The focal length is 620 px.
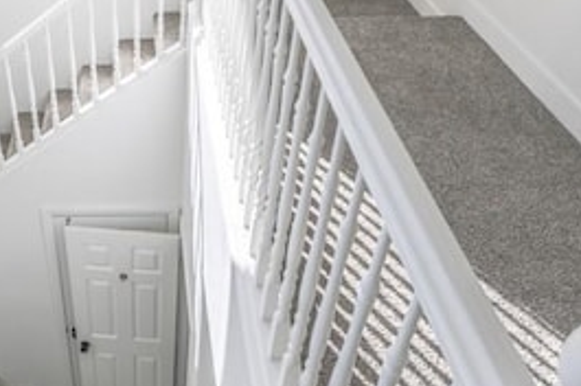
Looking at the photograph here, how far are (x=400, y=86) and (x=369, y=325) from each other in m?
1.30

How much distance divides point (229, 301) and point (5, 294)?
2.48 metres

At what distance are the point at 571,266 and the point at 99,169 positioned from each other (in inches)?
92.1

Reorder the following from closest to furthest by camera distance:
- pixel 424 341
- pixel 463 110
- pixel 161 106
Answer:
pixel 424 341, pixel 463 110, pixel 161 106

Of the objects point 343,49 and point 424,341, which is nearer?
point 343,49

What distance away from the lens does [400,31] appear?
3.00 meters

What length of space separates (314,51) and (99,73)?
2.97 meters

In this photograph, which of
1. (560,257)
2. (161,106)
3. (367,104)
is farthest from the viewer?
(161,106)

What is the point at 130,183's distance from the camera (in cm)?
347

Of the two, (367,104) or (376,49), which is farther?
(376,49)

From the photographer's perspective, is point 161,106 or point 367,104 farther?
point 161,106

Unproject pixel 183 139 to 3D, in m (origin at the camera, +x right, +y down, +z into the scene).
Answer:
(-0.61, -0.30, 3.37)

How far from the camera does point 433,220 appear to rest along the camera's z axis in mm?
765

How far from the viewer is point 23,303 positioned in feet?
12.4

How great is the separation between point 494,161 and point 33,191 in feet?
7.75

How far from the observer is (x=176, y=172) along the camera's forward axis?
3.50 metres

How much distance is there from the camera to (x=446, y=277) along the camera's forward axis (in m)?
0.71

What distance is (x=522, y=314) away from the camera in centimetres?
174

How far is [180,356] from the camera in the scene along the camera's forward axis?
426 cm

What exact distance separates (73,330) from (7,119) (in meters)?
1.52

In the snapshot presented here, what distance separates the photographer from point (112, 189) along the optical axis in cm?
346

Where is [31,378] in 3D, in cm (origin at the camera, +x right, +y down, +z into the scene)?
(-186, 133, 422)

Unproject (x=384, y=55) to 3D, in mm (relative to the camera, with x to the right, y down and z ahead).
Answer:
(372, -592, 2799)
